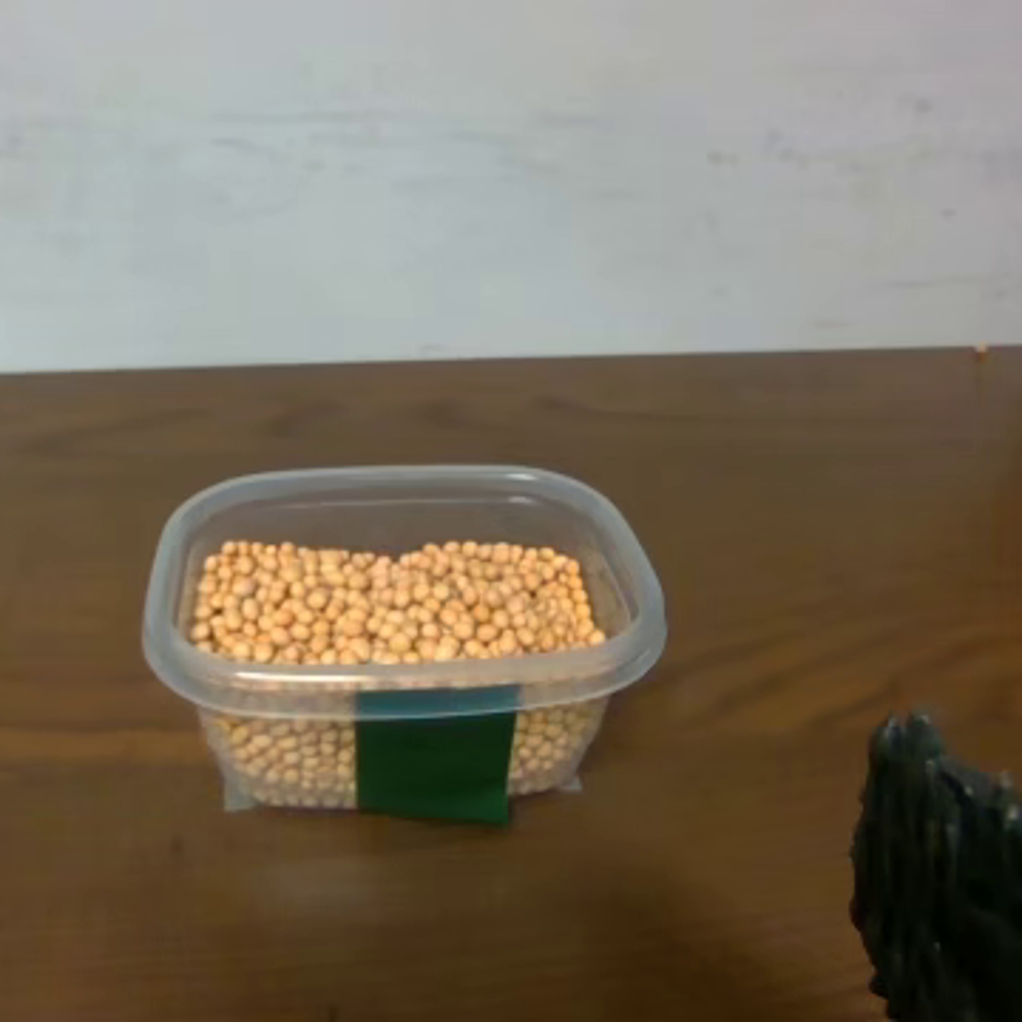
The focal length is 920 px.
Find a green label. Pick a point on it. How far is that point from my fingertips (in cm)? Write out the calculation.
Where the fingertips would meet: at (378, 844), depth ≈ 9.5 cm
Green label: at (430, 756), depth ≈ 27.5 cm
Ahead = object depth − fingertip depth = 27.5 − 9.5 = 18.0 cm
Right of the fingertips ≈ 1.5 cm
Down from the fingertips ≈ 4.0 cm
Straight-line distance = √(ahead² + right² + down²) = √(18.0² + 1.5² + 4.0²) = 18.5 cm
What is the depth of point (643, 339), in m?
0.62
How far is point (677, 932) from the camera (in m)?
0.26
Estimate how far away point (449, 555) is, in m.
0.34
